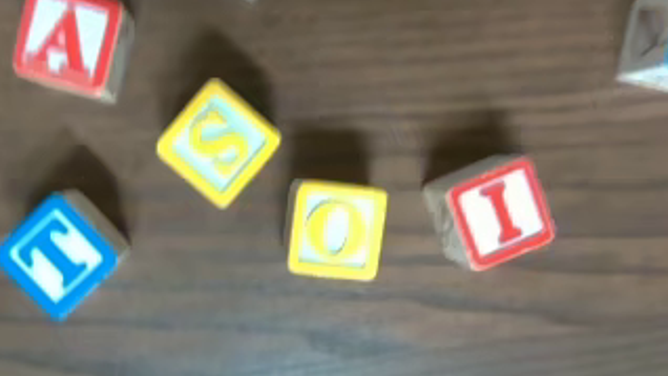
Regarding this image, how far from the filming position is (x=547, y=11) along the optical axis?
265 millimetres

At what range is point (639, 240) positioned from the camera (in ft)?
0.898

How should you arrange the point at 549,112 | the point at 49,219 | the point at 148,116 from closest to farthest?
1. the point at 49,219
2. the point at 148,116
3. the point at 549,112

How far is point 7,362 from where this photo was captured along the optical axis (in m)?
0.239

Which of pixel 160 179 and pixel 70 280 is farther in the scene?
pixel 160 179

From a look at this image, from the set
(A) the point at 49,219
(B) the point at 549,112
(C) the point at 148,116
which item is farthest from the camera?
(B) the point at 549,112

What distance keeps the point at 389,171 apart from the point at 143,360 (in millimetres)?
116

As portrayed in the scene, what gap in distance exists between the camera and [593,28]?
10.53 inches

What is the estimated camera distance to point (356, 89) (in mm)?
255

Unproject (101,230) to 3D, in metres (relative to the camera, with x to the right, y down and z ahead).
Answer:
(-0.077, 0.014, 0.220)

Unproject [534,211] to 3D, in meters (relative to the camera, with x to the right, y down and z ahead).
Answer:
(0.065, 0.008, 0.234)

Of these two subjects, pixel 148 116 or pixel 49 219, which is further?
pixel 148 116

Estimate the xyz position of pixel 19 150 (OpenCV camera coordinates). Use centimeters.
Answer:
(-11.3, -1.4, 23.7)

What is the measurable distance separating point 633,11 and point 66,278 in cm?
22.3

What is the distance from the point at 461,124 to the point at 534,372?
0.330 ft

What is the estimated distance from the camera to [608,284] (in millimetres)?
273

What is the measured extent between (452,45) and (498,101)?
0.088ft

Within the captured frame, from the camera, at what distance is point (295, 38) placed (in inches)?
9.87

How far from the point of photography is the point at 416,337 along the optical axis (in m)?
0.262

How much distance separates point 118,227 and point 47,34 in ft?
0.236

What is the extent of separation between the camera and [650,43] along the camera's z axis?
0.252 m

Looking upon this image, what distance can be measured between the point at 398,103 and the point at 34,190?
0.136 meters

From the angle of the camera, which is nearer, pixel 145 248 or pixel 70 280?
pixel 70 280
